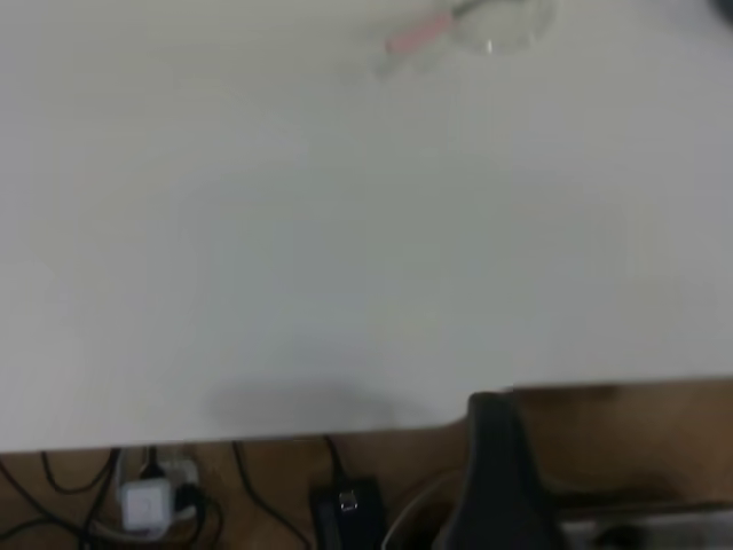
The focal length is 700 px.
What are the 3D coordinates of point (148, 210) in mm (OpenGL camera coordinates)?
(-159, 52, -497)

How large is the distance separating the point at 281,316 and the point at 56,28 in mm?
266

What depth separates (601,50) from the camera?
1.744ft

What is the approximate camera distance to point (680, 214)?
516 mm

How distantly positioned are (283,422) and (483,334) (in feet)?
0.50

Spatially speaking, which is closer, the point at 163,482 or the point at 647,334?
the point at 647,334

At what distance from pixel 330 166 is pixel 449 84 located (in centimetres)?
10.9

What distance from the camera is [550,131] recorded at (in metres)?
0.52

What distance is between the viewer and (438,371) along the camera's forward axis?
0.49 metres

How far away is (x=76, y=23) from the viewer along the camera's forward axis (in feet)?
1.69

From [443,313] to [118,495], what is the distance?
969 mm

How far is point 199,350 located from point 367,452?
0.87m

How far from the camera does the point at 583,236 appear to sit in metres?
0.51

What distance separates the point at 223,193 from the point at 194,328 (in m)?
0.10

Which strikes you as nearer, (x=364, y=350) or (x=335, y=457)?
(x=364, y=350)

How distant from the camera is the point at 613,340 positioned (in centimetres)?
50.1

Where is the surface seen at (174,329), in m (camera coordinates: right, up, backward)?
(-0.138, -0.032, -0.486)

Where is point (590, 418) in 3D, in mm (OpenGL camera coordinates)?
(405, -255, -1324)

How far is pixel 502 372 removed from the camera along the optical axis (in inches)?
19.44

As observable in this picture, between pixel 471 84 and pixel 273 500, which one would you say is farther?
pixel 273 500

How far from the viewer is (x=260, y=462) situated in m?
1.30
